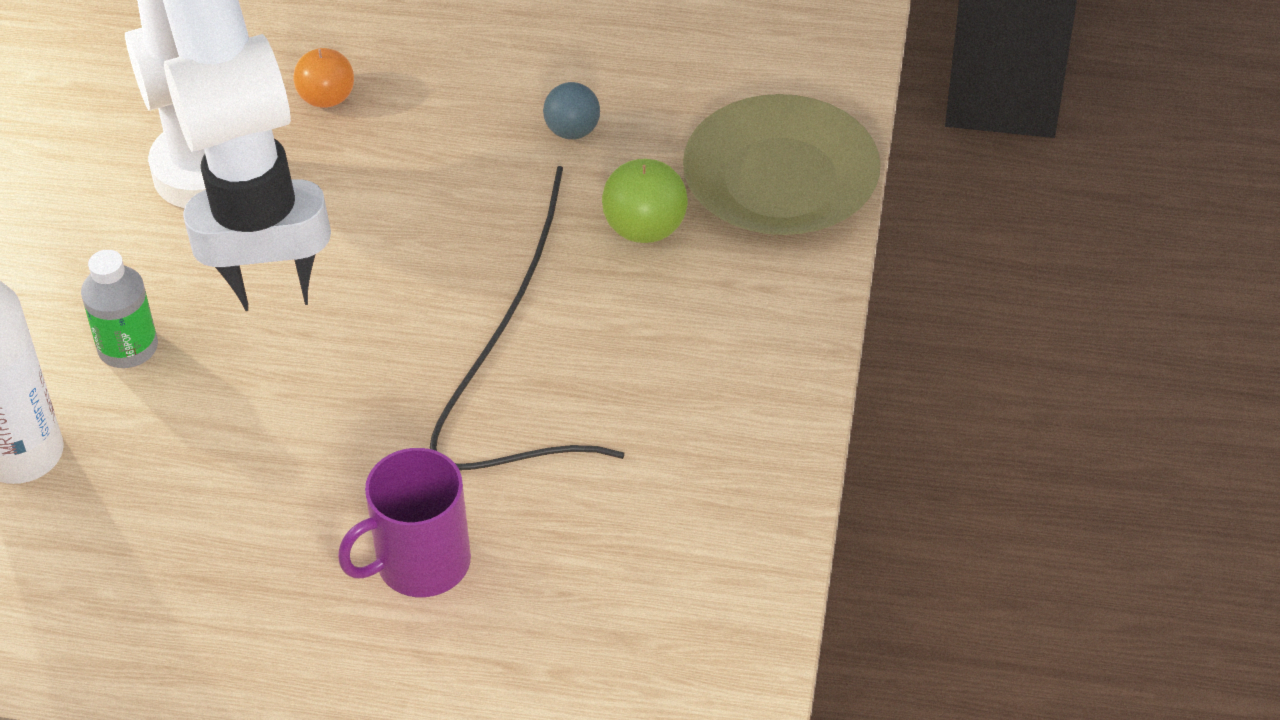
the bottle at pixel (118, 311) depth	2.22 metres
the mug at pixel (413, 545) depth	2.05 metres
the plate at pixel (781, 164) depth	2.43 metres
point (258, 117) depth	1.97 metres
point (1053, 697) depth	2.77 metres
